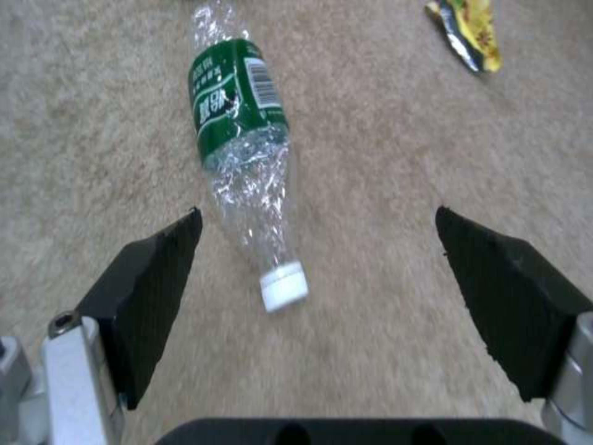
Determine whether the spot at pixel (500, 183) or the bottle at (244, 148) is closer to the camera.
The bottle at (244, 148).

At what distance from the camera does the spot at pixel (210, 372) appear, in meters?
Around 0.182 meters.

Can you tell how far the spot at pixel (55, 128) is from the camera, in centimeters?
Around 19.9 centimeters.

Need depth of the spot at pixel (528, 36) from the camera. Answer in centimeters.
Around 40.6 centimeters.

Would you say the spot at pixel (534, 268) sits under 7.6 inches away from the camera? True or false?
True.

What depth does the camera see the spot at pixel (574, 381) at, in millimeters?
Around 70 millimeters.

